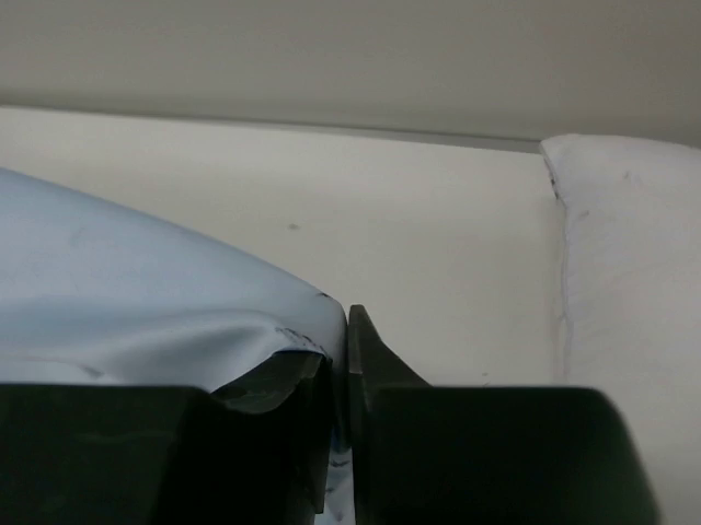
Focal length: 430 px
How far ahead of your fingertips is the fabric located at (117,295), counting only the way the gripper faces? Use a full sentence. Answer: The forward distance from the fingertips along the gripper's axis to the fabric located at (117,295) is 52 mm.
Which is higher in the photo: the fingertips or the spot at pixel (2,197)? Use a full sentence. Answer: In the photo, the spot at pixel (2,197) appears higher than the fingertips.
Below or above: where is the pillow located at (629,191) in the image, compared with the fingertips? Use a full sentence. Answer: In the image, the pillow located at (629,191) is above the fingertips.
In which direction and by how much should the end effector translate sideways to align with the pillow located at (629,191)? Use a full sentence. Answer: Measured left/right from the fingertips, the pillow located at (629,191) sits 209 mm to the right.
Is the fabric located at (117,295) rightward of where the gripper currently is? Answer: no
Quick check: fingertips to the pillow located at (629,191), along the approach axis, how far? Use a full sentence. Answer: The axial distance from the jaws to the pillow located at (629,191) is 167 mm.
